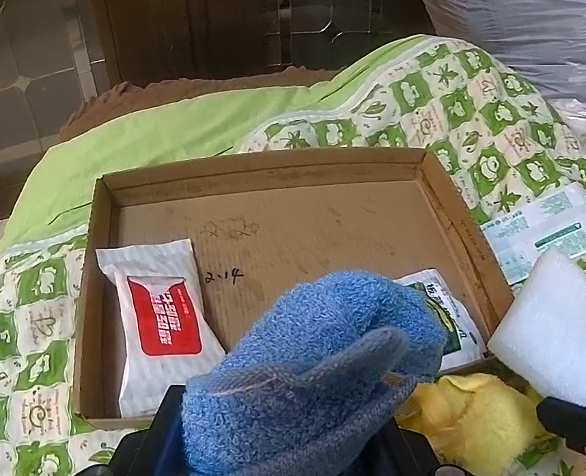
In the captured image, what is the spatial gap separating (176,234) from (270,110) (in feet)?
0.734

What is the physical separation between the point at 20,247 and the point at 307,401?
38.3cm

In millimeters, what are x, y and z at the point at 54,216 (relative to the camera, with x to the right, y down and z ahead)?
(-242, -28, 381)

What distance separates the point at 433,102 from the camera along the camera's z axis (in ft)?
1.357

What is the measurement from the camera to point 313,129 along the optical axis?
41.6cm

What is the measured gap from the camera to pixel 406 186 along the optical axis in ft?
1.326

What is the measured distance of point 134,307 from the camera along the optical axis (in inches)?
9.67

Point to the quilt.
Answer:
(485, 113)

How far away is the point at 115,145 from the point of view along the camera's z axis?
45.7 cm

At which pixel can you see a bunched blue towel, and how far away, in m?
(294, 399), 0.080 m

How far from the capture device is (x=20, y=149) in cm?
110.5

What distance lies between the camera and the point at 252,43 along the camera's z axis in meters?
1.062

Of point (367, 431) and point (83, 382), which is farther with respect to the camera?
point (83, 382)

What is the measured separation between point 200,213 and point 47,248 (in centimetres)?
14.6

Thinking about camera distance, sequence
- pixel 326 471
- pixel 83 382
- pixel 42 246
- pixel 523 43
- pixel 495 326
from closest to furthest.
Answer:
pixel 326 471 → pixel 83 382 → pixel 495 326 → pixel 42 246 → pixel 523 43

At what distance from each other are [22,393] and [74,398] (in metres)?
0.078

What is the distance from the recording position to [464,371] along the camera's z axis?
0.250 metres

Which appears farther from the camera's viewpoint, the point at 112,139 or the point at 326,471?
the point at 112,139

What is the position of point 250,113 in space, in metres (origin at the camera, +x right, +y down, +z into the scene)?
(-0.049, -0.150, 0.486)

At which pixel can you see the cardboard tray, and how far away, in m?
(294, 222), 0.358 m
